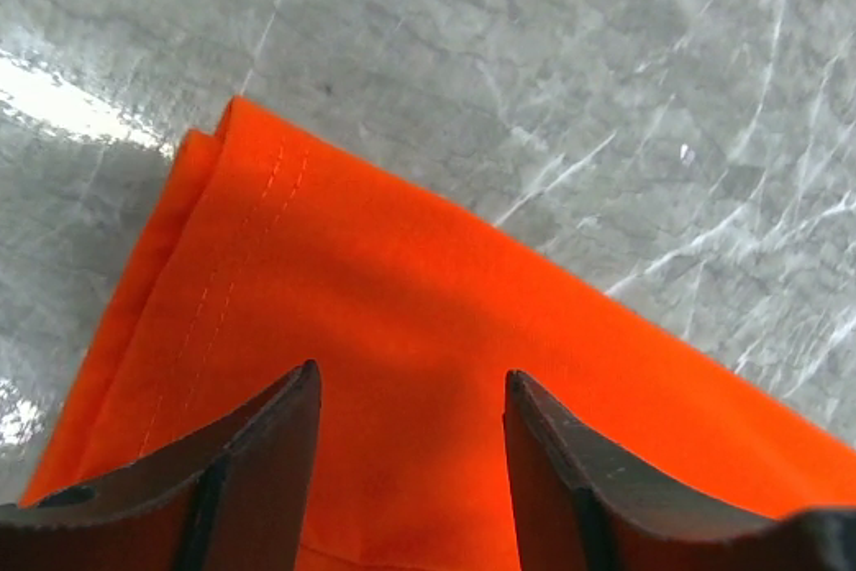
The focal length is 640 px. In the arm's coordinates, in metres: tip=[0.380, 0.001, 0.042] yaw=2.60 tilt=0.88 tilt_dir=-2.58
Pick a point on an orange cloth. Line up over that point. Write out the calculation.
Orange cloth: at (282, 253)
Where the gripper would land: (370, 363)
Error right in the image ≈ -0.024 m
Error up in the image ≈ 0.029 m
Image right, in the arm's axes = (cos(yaw), sin(yaw)) = (cos(2.60), sin(2.60)) = (-0.857, 0.516)
Image up, in the arm's axes = (-sin(yaw), cos(yaw)) = (-0.516, -0.857)
Move = error right × image right + error up × image up = -0.024 × (-0.857, 0.516) + 0.029 × (-0.516, -0.857) = (0.006, -0.037) m
New position = tip + move = (0.380, 0.001) + (0.006, -0.037) = (0.386, -0.036) m
Distance to move = √(0.006² + (-0.037)²) = 0.037 m
Lined up already (within 0.02 m)? 0.037 ≥ 0.02, so no
